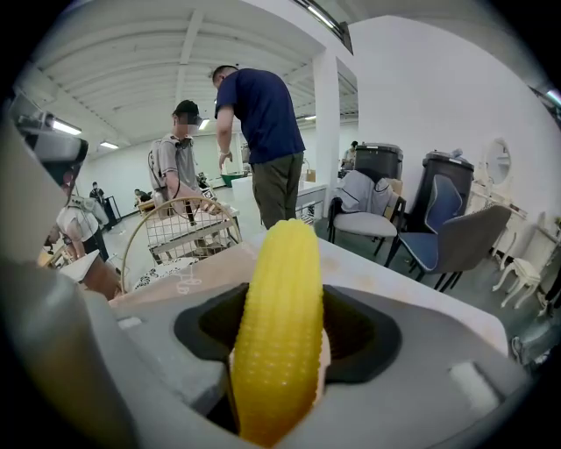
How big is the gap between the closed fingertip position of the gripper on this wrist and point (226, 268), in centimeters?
19.3

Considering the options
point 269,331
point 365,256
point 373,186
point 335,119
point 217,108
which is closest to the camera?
point 269,331

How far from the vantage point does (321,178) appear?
5.583 feet

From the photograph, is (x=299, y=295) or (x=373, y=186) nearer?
(x=299, y=295)

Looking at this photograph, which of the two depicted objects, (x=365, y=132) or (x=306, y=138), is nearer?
(x=365, y=132)

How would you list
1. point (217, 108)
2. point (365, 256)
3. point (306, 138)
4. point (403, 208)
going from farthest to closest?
point (306, 138) → point (365, 256) → point (403, 208) → point (217, 108)

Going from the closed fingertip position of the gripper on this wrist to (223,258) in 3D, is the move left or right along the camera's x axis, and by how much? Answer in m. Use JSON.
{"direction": "left", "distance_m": 0.133}

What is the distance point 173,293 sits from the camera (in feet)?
0.616

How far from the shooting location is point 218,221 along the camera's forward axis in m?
0.929

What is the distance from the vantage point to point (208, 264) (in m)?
0.262

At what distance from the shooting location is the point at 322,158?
1.587 metres

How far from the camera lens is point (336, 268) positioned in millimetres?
241

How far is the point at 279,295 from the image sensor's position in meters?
0.073

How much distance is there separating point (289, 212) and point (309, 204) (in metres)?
0.719

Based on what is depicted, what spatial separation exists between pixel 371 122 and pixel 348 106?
7.978 feet

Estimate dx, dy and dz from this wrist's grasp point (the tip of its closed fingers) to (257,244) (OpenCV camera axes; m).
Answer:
(-0.060, 0.010, 0.221)

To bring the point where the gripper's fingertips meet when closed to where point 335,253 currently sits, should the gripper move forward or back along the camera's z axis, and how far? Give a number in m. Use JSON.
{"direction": "forward", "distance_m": 0.175}

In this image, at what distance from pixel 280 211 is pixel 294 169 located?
268 millimetres

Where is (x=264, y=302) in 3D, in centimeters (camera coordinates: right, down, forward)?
(-1.2, 5.0, 7.1)

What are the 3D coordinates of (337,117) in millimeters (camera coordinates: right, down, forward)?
(684, -1278, 1347)

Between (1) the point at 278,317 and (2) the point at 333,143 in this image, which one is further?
(2) the point at 333,143

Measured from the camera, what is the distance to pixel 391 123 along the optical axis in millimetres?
1328

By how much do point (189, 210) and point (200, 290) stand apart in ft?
2.562

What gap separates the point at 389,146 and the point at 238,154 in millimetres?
5284

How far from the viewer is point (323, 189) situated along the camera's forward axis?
5.518 ft

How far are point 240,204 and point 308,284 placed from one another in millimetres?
3715

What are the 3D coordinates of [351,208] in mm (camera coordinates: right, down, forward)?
(556, -90, 998)
